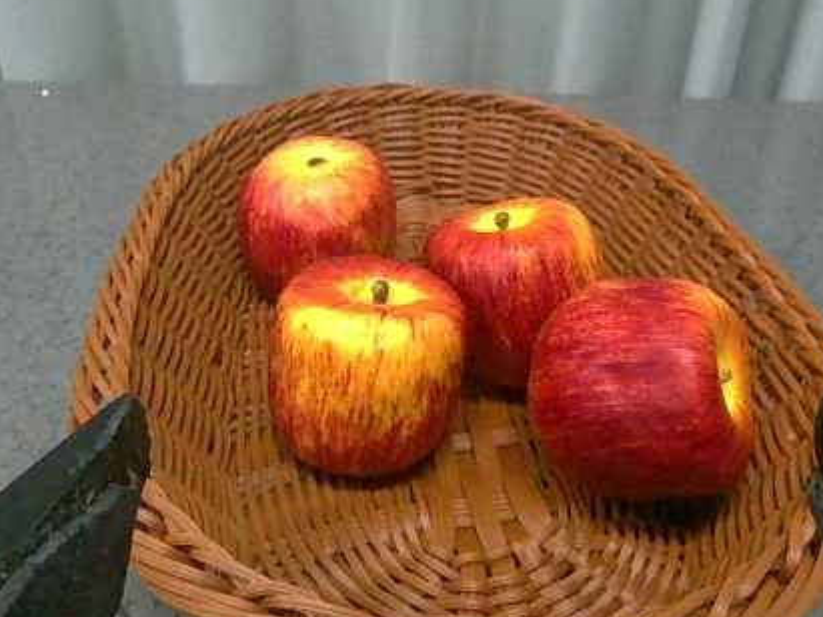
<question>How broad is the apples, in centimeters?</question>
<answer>6.2 cm</answer>
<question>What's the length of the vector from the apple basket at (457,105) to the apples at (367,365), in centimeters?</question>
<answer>23.6 cm</answer>
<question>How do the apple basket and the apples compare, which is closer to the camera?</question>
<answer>the apples</answer>
